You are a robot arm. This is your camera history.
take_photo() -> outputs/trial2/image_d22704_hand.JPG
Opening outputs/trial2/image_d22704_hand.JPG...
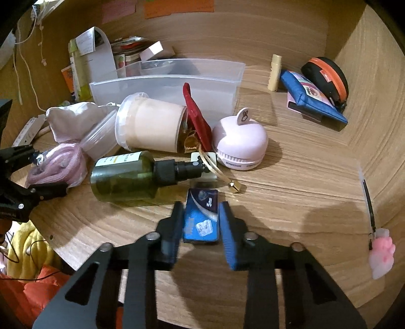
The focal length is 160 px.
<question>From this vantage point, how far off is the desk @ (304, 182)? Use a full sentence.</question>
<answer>Measured from the camera, the desk @ (304, 182) is 5.8 in away.</answer>
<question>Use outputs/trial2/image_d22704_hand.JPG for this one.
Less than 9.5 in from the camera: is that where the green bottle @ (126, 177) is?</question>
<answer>yes</answer>
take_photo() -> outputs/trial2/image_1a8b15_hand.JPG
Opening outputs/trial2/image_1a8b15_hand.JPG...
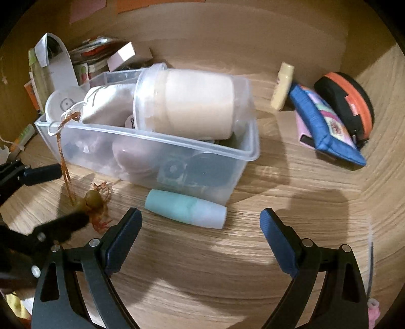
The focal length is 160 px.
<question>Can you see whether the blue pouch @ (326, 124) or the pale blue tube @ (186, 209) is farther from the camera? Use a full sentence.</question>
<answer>Comparing the pale blue tube @ (186, 209) and the blue pouch @ (326, 124), the more distant object is the blue pouch.</answer>
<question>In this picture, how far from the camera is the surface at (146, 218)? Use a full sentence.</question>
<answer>The estimated depth of the surface at (146, 218) from the camera is 5.2 in.</answer>
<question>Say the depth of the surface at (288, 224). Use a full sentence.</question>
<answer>Along the camera's viewing axis, the surface at (288, 224) is 5.2 in out.</answer>
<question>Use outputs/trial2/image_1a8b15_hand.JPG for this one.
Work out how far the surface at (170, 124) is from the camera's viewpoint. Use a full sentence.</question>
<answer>The camera is separated from the surface at (170, 124) by 3.8 in.</answer>
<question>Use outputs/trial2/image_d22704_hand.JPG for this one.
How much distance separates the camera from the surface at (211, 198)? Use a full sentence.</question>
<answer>The depth of the surface at (211, 198) is 5.0 in.</answer>
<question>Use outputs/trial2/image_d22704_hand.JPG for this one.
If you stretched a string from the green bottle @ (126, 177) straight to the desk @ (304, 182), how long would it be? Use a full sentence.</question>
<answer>The desk @ (304, 182) lies at a distance from the green bottle @ (126, 177) of about 6.9 in.</answer>
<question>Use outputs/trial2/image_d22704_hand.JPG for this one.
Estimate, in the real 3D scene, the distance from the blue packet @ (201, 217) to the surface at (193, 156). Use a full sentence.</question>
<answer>As the crow flies, the blue packet @ (201, 217) to the surface at (193, 156) is 2.5 in.</answer>
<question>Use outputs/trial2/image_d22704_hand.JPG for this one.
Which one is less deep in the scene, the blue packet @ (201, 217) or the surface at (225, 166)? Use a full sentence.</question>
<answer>Of the blue packet @ (201, 217) and the surface at (225, 166), the lower depth value goes to the blue packet @ (201, 217).</answer>
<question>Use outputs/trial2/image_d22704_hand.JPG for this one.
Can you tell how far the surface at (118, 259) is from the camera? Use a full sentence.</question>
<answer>The depth of the surface at (118, 259) is 2.4 in.</answer>
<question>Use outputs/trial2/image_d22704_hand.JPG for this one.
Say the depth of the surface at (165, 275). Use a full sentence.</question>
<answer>The estimated depth of the surface at (165, 275) from the camera is 3.7 in.</answer>
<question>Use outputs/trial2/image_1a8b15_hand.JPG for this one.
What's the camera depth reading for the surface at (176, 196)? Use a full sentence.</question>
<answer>The estimated depth of the surface at (176, 196) from the camera is 5.3 in.</answer>
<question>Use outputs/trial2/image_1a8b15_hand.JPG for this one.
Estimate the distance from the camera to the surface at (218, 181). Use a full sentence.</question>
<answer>From the lens, the surface at (218, 181) is about 4.5 in away.</answer>
